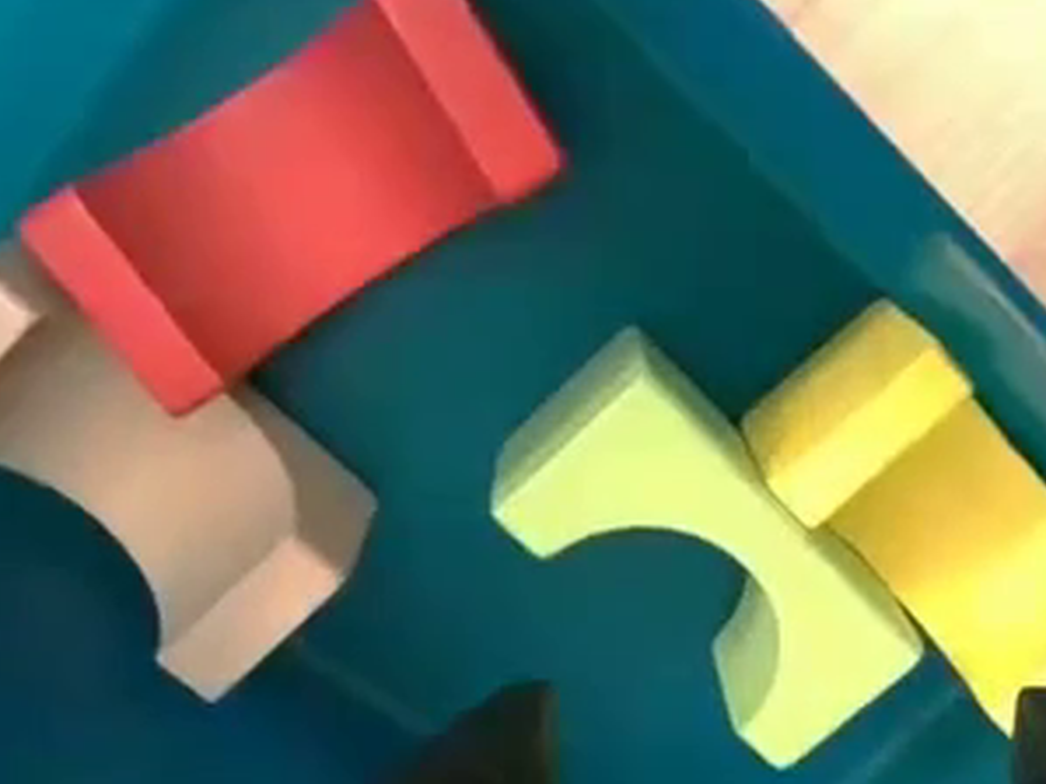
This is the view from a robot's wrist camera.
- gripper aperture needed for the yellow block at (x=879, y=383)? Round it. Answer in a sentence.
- Side to side, the width of the yellow block at (x=879, y=383) is about 0.03m.
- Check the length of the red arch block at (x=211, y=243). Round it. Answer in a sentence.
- The actual length of the red arch block at (x=211, y=243) is close to 0.06m.
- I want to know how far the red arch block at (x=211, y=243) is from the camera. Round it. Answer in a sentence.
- Looking through the camera, the red arch block at (x=211, y=243) is about 0.14m away.
